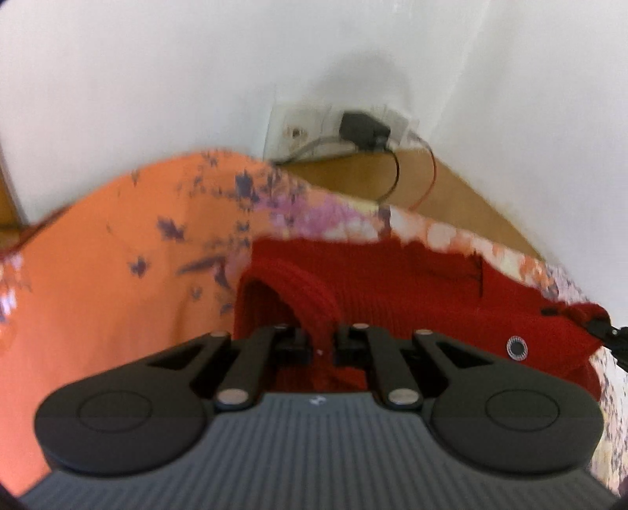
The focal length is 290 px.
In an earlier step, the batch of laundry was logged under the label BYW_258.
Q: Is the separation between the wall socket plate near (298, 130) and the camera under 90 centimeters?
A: Yep
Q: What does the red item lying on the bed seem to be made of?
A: It seems to be made of ribbed knit fabric.
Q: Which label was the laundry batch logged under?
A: BYW_258
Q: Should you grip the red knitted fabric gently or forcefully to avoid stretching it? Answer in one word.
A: Gently
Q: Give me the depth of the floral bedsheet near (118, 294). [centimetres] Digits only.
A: 20
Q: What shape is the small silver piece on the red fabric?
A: Round, like a ring
